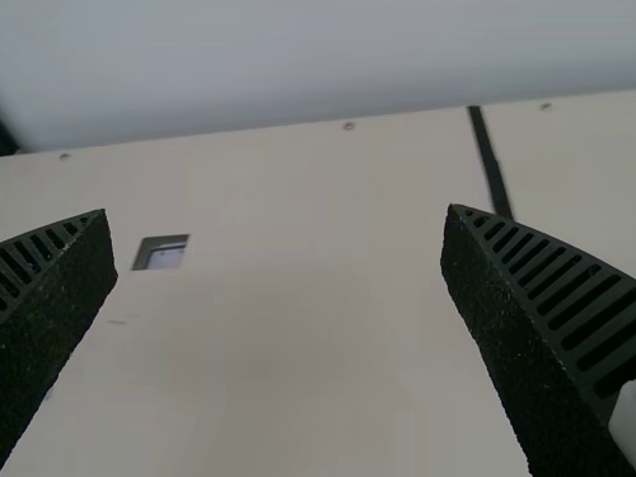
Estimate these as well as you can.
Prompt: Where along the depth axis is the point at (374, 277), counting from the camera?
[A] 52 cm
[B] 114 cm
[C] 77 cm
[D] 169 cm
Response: A

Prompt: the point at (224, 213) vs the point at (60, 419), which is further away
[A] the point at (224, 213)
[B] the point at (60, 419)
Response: A

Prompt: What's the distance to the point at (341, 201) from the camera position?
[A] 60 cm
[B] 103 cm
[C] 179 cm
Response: A

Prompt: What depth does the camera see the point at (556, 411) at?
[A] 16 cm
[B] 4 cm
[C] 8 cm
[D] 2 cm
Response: C

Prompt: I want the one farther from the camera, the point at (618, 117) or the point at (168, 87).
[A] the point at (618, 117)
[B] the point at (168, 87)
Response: B

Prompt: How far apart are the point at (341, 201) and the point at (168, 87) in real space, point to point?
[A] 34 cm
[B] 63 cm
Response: A

